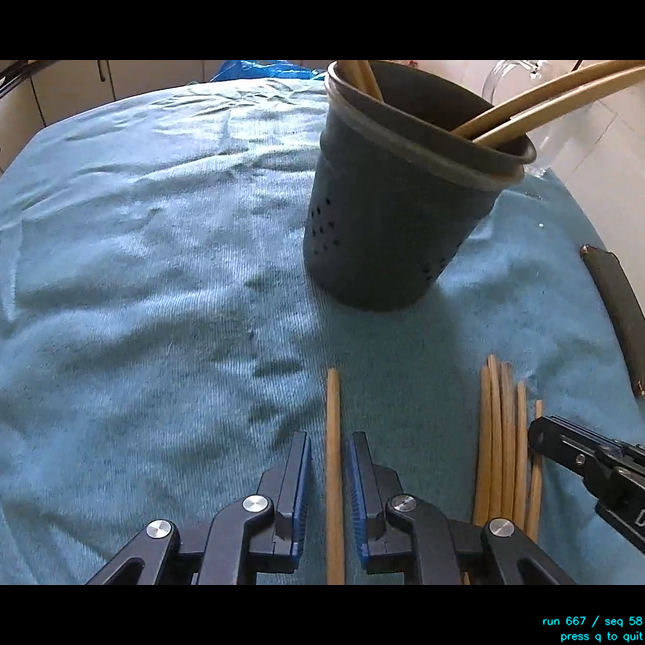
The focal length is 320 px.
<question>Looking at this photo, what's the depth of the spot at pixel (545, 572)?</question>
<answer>Around 1.5 in.</answer>
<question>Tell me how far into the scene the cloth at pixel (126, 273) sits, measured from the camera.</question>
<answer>Maybe 5.9 in.</answer>
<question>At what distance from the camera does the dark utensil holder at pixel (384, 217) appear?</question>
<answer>Approximately 4.2 in.</answer>
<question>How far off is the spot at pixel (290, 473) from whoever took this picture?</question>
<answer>About 3.5 in.</answer>
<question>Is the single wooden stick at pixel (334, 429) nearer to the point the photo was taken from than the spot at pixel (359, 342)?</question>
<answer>yes</answer>
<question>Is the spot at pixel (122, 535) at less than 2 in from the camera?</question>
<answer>no</answer>
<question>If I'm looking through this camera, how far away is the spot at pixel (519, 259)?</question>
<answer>Depth: 8.1 in.</answer>
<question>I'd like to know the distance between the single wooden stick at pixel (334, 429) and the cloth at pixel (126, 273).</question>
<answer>Around 5.3 in, point to point.</answer>
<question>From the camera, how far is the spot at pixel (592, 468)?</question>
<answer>It's 3.6 in away.</answer>
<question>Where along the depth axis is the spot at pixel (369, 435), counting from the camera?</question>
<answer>That's 5.1 in.</answer>
